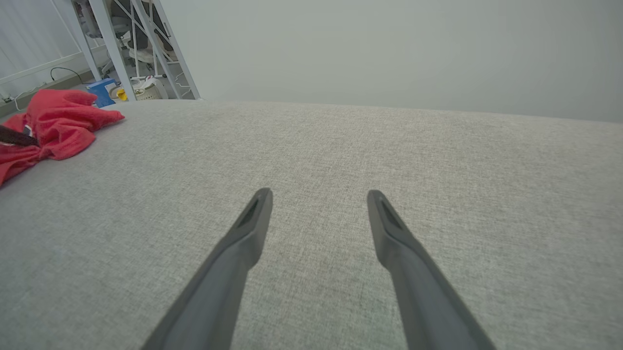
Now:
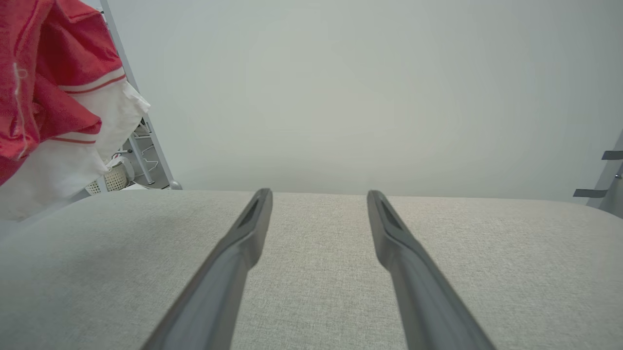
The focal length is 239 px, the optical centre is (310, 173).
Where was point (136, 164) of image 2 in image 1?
[169, 88]
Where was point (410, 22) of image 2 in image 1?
out of view
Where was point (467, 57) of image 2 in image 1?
out of view
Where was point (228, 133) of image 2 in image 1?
[258, 31]
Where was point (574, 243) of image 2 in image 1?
out of view
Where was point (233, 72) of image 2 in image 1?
out of view
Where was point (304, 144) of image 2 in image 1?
[358, 43]
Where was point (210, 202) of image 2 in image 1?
[231, 110]
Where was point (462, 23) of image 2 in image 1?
out of view
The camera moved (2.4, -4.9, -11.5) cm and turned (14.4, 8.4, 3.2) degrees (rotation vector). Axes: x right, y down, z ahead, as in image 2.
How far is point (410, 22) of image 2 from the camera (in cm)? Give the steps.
Same point in image 1: out of view, so can't triangulate
Estimated depth ≈ 41.4 cm
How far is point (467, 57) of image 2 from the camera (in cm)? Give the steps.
Same point in image 1: out of view, so can't triangulate
Estimated depth ≈ 41.4 cm
